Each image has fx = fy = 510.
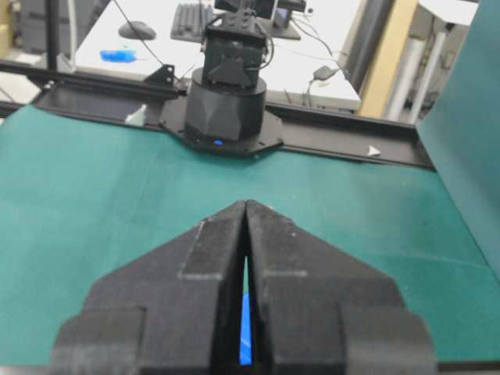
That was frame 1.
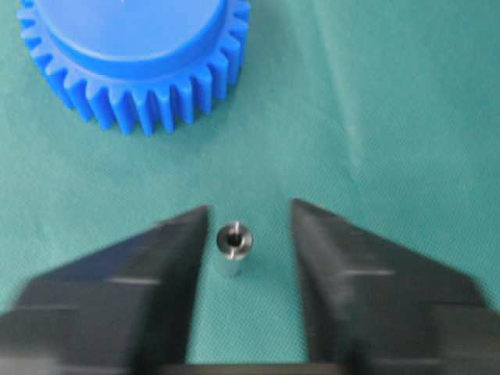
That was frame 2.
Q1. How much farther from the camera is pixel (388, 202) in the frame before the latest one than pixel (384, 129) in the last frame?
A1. 55.0 cm

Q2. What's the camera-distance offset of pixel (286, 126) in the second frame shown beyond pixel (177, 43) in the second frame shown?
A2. 3.7 cm

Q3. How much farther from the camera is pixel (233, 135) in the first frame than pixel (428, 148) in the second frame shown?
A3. 57.7 cm

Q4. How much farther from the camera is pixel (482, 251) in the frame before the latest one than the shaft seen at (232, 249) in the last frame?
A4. 52.4 cm

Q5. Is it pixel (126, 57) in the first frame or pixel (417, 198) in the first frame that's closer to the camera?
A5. pixel (417, 198) in the first frame

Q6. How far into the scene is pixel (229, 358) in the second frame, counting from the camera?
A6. 18.4 cm

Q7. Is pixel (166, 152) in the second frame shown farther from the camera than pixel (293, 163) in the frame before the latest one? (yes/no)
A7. no

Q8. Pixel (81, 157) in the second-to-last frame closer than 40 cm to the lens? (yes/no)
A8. no

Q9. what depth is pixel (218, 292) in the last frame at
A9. 19.2 cm

